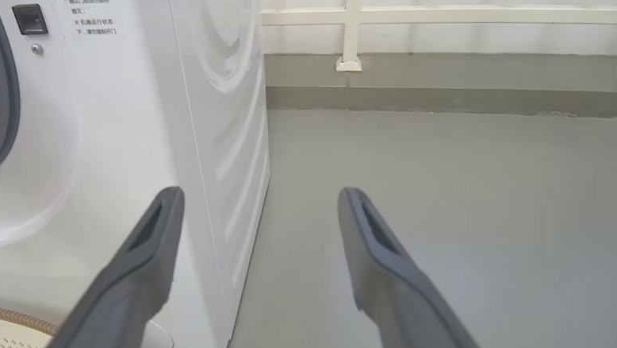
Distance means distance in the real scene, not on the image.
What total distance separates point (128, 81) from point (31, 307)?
1.226ft

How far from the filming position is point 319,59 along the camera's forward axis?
1103 mm

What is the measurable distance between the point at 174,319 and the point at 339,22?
32.33 inches

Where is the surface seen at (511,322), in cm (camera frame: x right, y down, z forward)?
(27.0, 19.9, 58.8)

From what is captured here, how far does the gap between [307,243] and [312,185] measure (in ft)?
0.501

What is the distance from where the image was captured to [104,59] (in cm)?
23.7

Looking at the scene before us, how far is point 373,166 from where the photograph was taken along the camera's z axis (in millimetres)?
864

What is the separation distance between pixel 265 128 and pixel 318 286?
269 mm

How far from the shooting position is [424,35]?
3.660 feet

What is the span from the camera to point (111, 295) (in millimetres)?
64

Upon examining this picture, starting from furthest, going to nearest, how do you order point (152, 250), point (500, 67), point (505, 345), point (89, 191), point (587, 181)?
point (500, 67) → point (587, 181) → point (505, 345) → point (89, 191) → point (152, 250)

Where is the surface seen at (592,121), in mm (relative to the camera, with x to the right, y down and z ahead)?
(672, -128, 1010)

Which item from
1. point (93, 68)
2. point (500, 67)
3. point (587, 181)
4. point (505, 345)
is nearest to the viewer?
point (93, 68)

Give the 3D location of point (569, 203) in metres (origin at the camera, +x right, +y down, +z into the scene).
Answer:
(0.471, 0.049, 0.784)

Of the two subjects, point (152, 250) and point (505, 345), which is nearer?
point (152, 250)

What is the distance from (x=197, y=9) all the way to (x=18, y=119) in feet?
0.607

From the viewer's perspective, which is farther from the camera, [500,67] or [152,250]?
[500,67]

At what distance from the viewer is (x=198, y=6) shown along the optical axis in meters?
0.310

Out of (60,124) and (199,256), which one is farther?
(199,256)

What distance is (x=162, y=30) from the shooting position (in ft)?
0.826

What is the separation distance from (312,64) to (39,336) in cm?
89.4

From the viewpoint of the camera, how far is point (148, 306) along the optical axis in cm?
7.3

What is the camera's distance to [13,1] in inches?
9.16
